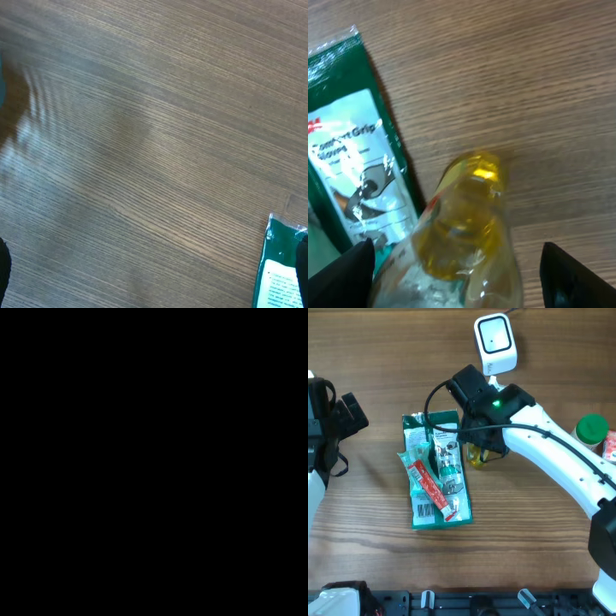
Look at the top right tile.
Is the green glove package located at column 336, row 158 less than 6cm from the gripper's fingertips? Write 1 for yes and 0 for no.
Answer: 0
